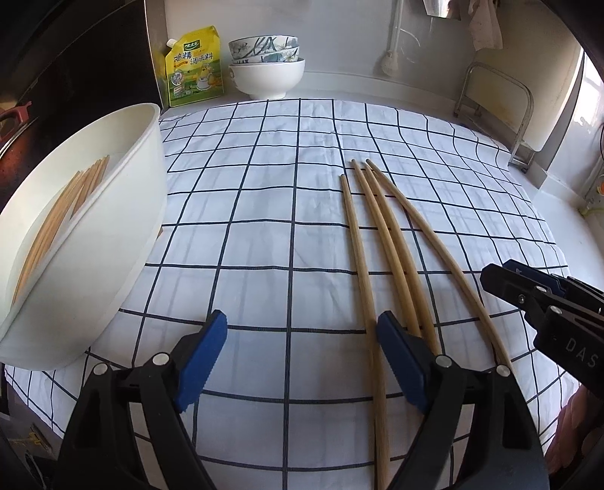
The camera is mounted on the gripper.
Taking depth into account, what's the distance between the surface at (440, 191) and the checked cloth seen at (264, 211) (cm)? 17.6
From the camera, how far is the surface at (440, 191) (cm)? 20.1
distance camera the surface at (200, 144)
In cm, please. 24.0
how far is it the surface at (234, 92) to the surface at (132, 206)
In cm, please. 41.9
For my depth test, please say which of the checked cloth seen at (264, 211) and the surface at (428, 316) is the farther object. checked cloth seen at (264, 211)
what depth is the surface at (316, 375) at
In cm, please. 10.6
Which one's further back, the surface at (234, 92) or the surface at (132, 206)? surface at (234, 92)
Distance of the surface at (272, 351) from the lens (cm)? 11.3
